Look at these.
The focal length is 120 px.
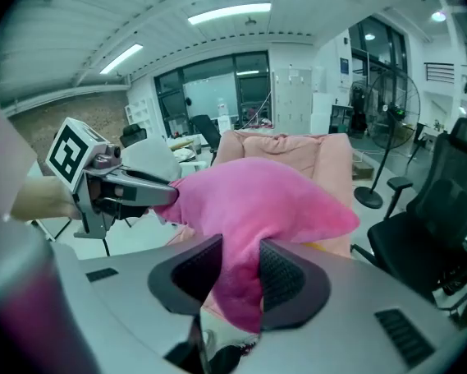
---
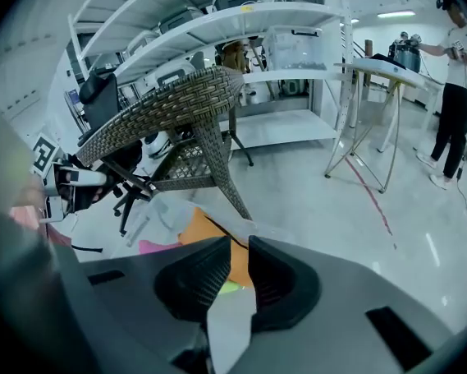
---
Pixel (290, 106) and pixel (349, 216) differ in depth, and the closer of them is pixel (349, 216).
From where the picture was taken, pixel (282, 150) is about three feet away.
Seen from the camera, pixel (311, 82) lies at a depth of three feet.
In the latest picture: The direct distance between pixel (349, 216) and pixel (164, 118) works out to three feet.
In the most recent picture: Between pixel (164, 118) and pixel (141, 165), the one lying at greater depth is pixel (141, 165).
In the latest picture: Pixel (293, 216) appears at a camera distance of two feet.
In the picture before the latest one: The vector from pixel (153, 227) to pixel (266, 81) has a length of thirteen feet.
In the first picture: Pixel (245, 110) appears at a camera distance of ten feet.
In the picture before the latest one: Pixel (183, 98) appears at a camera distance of ten feet.
